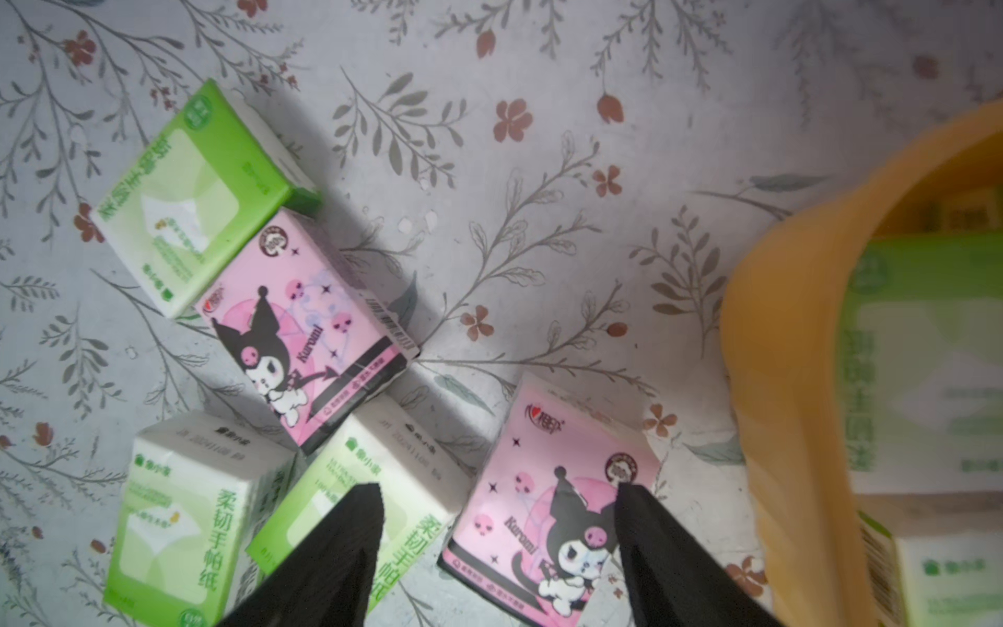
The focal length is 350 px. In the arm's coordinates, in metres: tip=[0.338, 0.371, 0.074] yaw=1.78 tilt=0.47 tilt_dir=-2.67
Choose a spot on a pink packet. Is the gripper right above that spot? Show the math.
Pink packet: at (547, 504)
Going straight down, the gripper lands at: (510, 457)
Error right in the picture ≈ 0.013 m
Error up in the picture ≈ -0.015 m
Picture right, in the arm's axes = (cos(yaw), sin(yaw)) = (cos(1.78), sin(1.78)) = (-0.208, 0.978)
Picture up, in the arm's axes = (-sin(yaw), cos(yaw)) = (-0.978, -0.208)
Move = error right × picture right + error up × picture up = 0.013 × (-0.208, 0.978) + (-0.015) × (-0.978, -0.208) = (0.012, 0.016) m
New position = tip + move = (0.338, 0.371) + (0.012, 0.016) = (0.350, 0.387) m
Distance to move = √(0.012² + 0.016²) = 0.02000 m
Lined up (within 0.02 m)? 0.02000 ≥ 0.02, so no
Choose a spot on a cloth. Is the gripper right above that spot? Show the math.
Cloth: at (543, 163)
Going straight down, the gripper lands at: (510, 457)
Error right in the picture ≈ 0.010 m
Error up in the picture ≈ 0.106 m
Picture right, in the arm's axes = (cos(yaw), sin(yaw)) = (cos(1.78), sin(1.78)) = (-0.208, 0.978)
Picture up, in the arm's axes = (-sin(yaw), cos(yaw)) = (-0.978, -0.208)
Move = error right × picture right + error up × picture up = 0.010 × (-0.208, 0.978) + 0.106 × (-0.978, -0.208) = (-0.106, -0.012) m
New position = tip + move = (0.338, 0.371) + (-0.106, -0.012) = (0.232, 0.359) m
Distance to move = √((-0.106)² + (-0.012)²) = 0.107 m
Lined up (within 0.02 m)? 0.107 ≥ 0.02, so no
